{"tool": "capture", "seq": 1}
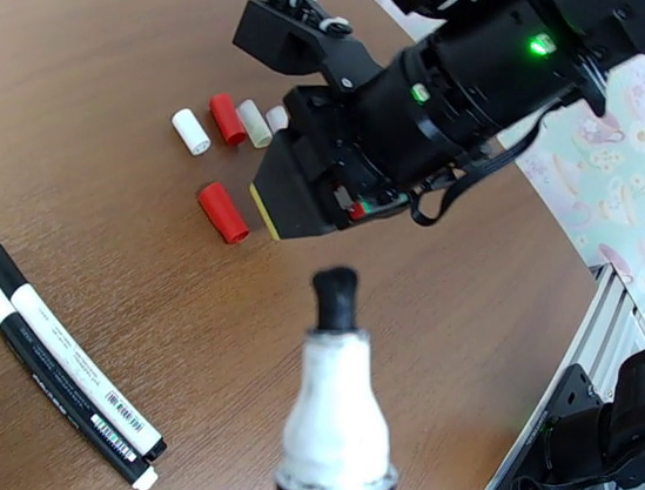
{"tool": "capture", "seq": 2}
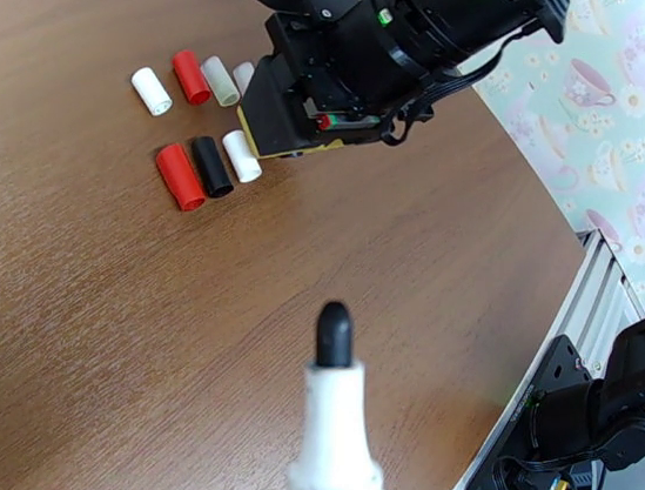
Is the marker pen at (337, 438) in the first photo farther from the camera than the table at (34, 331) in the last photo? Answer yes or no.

No

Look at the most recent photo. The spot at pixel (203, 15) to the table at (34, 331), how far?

About 272 millimetres

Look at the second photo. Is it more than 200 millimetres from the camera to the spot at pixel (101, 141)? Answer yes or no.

Yes

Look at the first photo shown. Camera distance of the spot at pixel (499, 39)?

About 174 millimetres

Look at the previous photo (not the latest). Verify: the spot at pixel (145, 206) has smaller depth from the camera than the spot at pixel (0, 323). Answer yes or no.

No

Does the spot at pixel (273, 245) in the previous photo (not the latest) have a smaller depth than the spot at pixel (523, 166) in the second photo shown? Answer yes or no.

Yes

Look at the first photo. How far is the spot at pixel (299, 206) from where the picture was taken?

About 250 millimetres

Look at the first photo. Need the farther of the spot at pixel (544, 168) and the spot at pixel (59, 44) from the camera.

The spot at pixel (544, 168)

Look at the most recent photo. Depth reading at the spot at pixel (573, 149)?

About 539 millimetres

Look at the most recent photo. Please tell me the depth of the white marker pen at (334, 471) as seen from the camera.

About 53 millimetres

